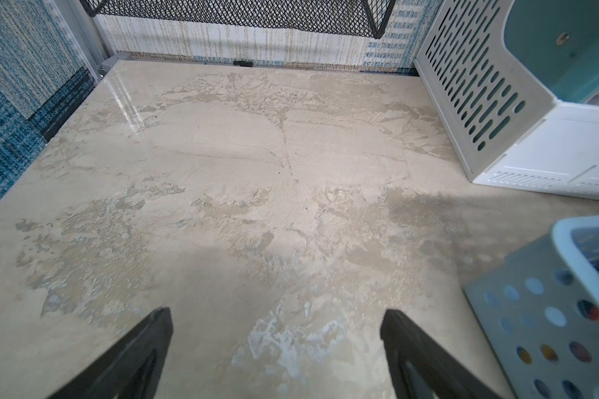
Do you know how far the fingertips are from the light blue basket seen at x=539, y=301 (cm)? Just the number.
13.8
